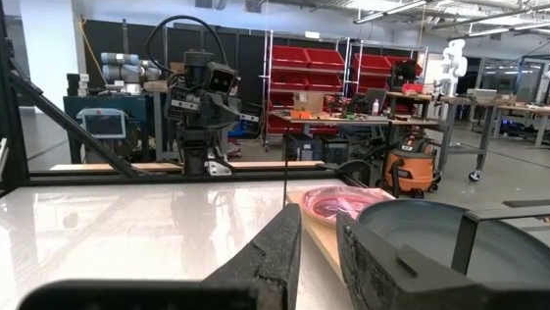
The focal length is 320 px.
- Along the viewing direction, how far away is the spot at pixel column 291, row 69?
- 3671 millimetres
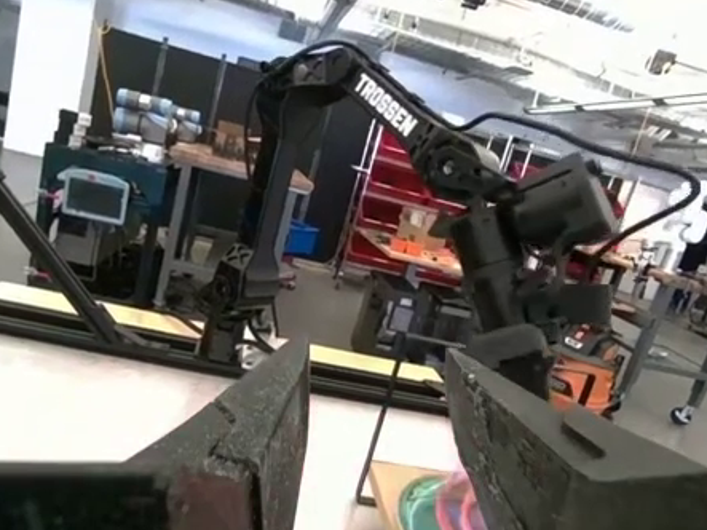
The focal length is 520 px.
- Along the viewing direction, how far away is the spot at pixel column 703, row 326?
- 4797 millimetres
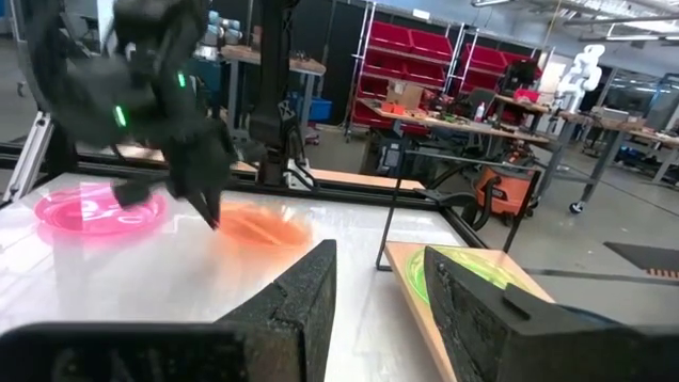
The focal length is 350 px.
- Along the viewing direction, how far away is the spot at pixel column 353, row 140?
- 3943 millimetres
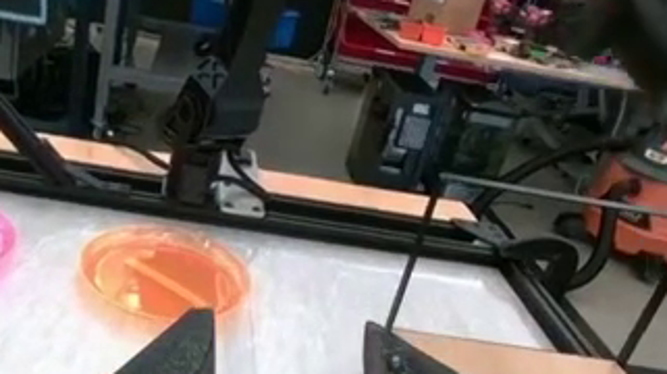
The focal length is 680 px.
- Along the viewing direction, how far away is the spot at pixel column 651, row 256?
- 2982 millimetres
